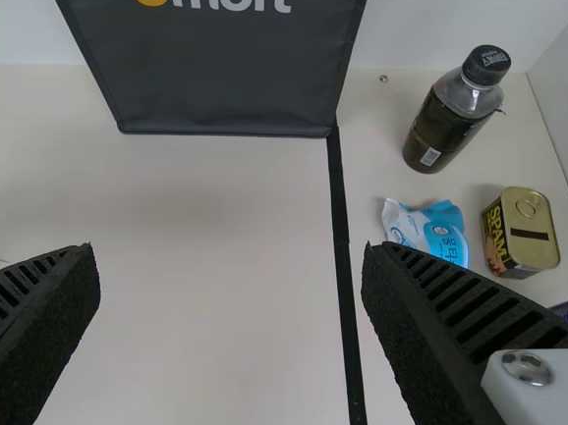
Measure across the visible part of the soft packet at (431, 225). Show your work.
Actual size ≈ 9.6 cm
Edge pixels: (383, 208), (465, 237)
Size in pixels = √((465 − 383)² + (237 − 208)²) = 87 px
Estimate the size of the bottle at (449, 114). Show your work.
Actual size ≈ 17.0 cm
Edge pixels: (404, 159), (509, 57)
Size in pixels = √((509 − 404)² + (159 − 57)²) = 146 px
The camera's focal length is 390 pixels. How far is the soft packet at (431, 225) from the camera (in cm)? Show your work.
Distance = focal length × actual size / size in pixels = 390 × 9.6 / 87 = 43.0 cm
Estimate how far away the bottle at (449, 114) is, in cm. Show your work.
Distance = focal length × actual size / size in pixels = 390 × 17.0 / 146 = 45.4 cm
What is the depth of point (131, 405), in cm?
39.4
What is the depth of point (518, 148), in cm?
55.5
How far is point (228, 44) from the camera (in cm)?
40.8
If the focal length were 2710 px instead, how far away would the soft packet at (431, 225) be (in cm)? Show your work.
Distance = focal length × actual size / size in pixels = 2710 × 9.6 / 87 = 299.0 cm
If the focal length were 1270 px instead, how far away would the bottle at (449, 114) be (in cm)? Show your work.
Distance = focal length × actual size / size in pixels = 1270 × 17.0 / 146 = 147.9 cm
